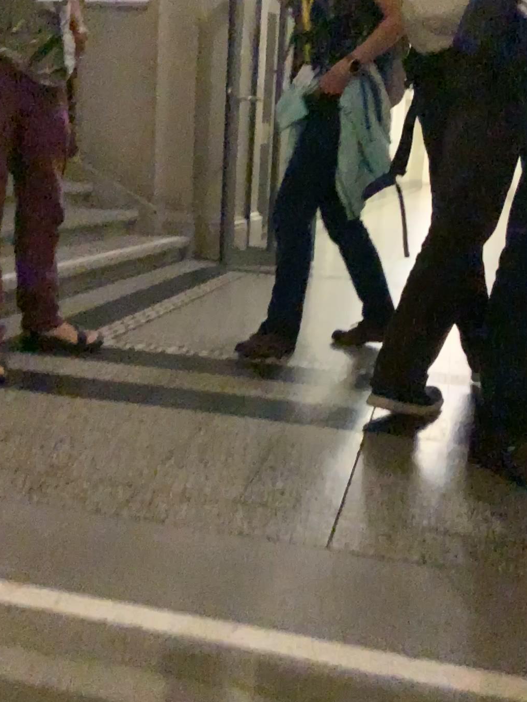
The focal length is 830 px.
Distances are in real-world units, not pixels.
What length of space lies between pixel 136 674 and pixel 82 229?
3873 millimetres

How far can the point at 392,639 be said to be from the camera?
1.18m

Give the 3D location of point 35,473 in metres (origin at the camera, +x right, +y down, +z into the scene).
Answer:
(-0.47, 0.25, 1.69)

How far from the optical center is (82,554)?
4.50ft

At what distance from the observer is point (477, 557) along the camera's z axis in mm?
1443

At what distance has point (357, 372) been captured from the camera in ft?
8.64

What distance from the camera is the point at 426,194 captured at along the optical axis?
2.78m

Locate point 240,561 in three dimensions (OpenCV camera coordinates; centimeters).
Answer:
(-4, 35, 138)

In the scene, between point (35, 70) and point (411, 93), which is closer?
point (35, 70)

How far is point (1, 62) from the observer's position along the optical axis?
236cm

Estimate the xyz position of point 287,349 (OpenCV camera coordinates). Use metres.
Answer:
(0.08, -0.01, 2.87)

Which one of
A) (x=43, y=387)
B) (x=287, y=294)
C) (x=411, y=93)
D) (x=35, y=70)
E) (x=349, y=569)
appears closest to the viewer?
(x=349, y=569)

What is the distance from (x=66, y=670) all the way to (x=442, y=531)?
710 mm

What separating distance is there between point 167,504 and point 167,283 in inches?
105

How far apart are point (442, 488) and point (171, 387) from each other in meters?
0.91

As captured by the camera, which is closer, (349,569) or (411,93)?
(349,569)

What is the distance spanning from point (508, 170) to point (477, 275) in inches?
11.3

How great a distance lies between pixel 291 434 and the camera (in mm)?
2028

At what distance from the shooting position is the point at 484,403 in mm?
1895

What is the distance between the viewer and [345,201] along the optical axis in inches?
114

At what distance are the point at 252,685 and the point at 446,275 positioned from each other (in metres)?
1.29

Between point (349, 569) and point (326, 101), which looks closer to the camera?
point (349, 569)

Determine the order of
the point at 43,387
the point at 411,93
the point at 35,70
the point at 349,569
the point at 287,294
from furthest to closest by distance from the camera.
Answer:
the point at 287,294, the point at 411,93, the point at 35,70, the point at 43,387, the point at 349,569
